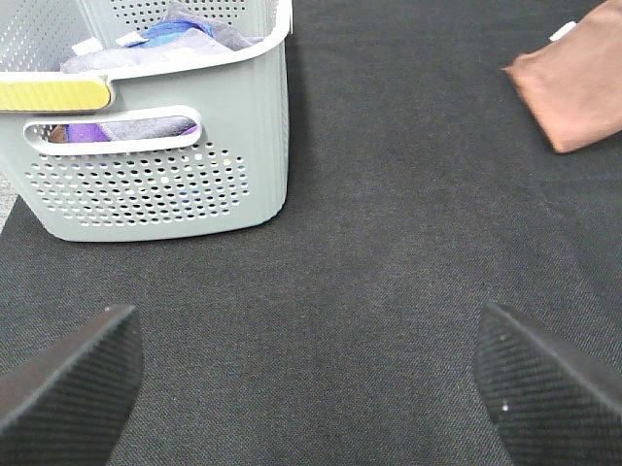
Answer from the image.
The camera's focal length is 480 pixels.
- What's the range from the camera to the point at (415,208)?
- 46 cm
- I need to know which of the point at (170,451) and the point at (245,209) is farther from the camera.
- The point at (245,209)
- What's the camera depth reading for the point at (376,257)?
- 43 cm
- Seen from the camera, which is farther off, the point at (17,334) or the point at (405,34)?
- The point at (405,34)
- What is the distance between the camera and the point at (31,229)?
- 46 cm
- How far apart are the point at (31,229) and the point at (405,34) in real space, point to point?
- 52 cm
- Roughly how far is the point at (170,451) from the point at (245,209) in the actual scene?
- 19 cm
- If I drew a straight line from the point at (376,257) to the point at (17,334), how long would it be?
- 30 cm
